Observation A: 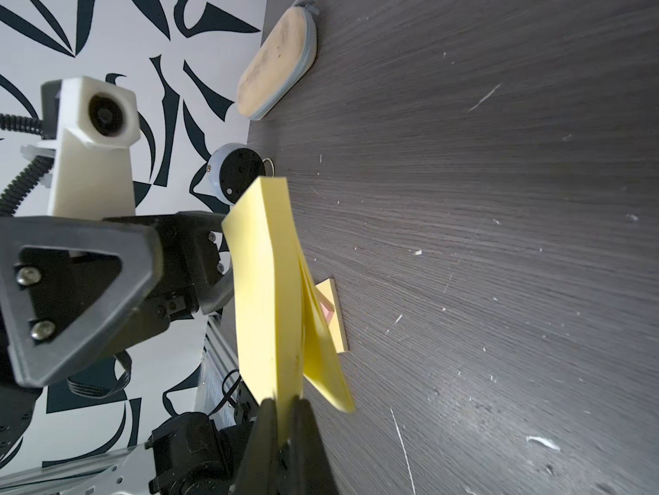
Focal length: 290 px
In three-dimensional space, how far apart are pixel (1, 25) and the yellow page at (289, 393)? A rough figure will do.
65 cm
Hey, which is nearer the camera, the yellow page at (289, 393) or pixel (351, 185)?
The yellow page at (289, 393)
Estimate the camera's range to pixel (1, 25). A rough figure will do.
37 cm
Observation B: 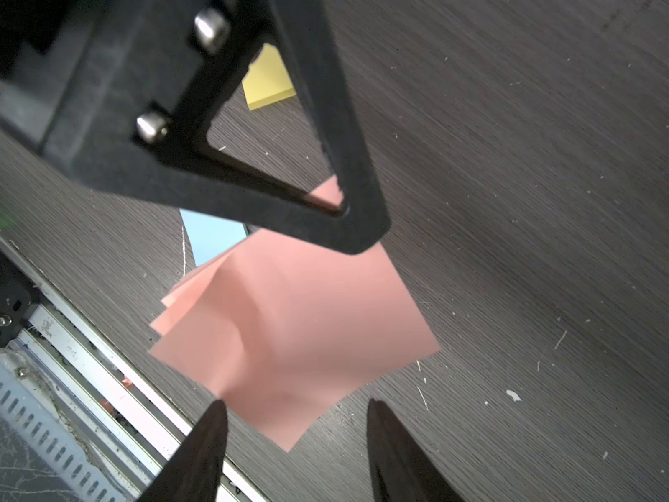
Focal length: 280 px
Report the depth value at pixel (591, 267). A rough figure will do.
25 cm
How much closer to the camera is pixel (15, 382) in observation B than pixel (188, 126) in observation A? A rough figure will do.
31 cm
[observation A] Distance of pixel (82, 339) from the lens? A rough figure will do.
10 cm
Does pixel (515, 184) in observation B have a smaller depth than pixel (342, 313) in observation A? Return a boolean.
True
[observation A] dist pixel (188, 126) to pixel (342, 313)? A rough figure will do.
47 cm
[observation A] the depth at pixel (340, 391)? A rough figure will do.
10 cm
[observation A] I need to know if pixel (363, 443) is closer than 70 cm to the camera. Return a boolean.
True
